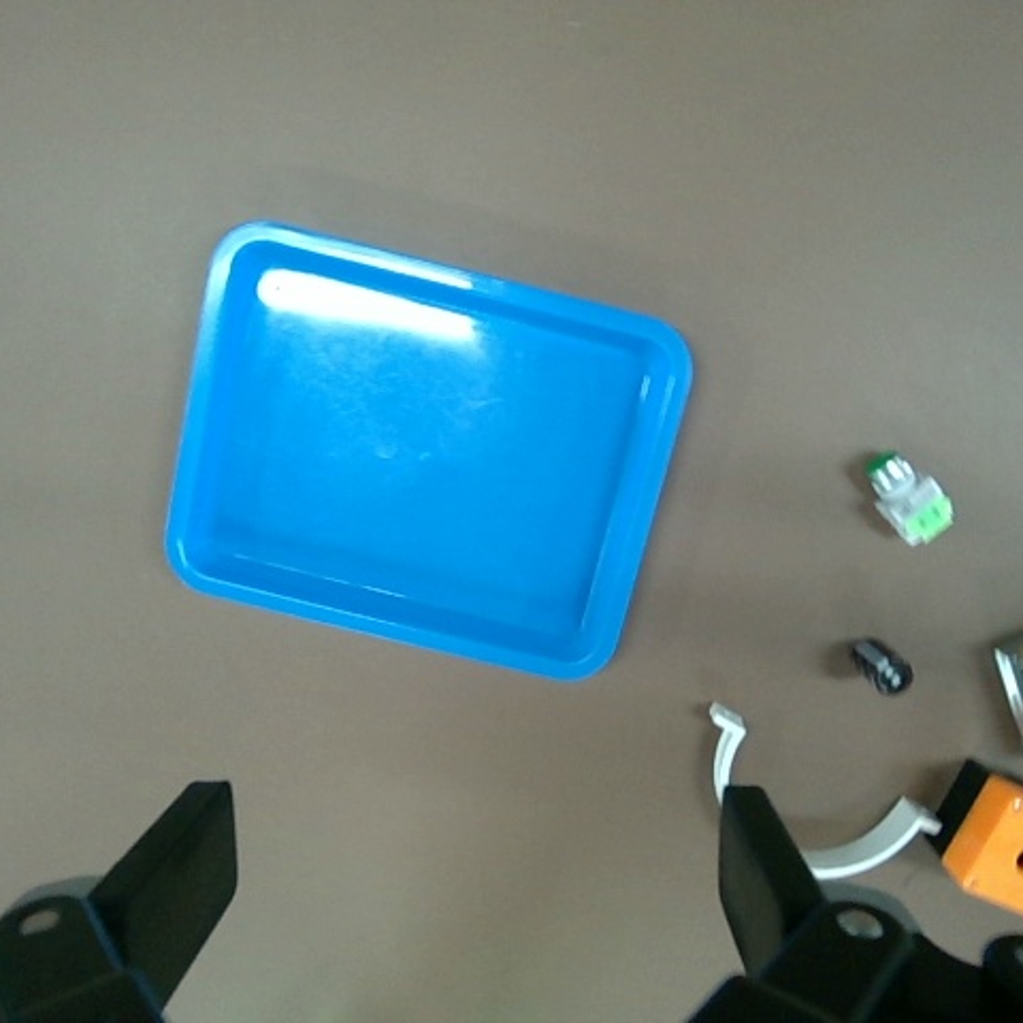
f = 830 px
1. Drag the capacitor horizontally toward the nearest side edge of the frame. Which of its sides is at the front, right or left?
A) right
B) left
A)
2. Because of the capacitor, which side of the frame is the risky lane, left or right?
A) right
B) left
A)
